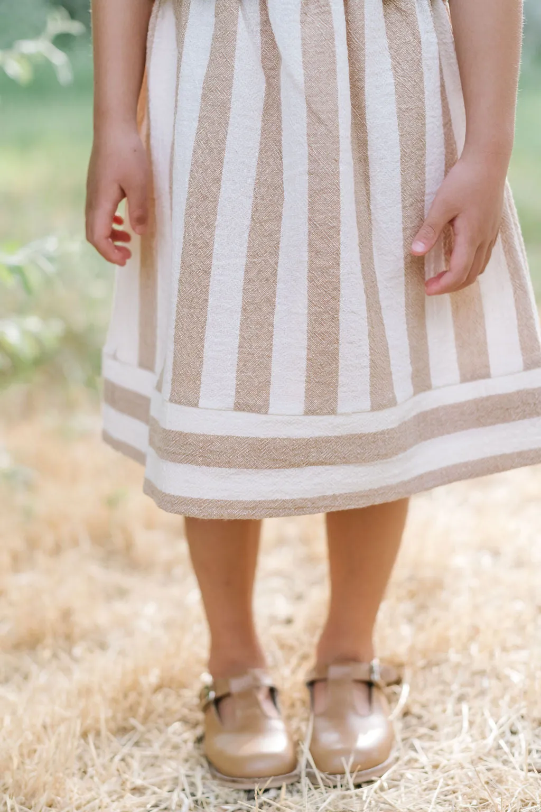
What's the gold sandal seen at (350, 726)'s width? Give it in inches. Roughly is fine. 2
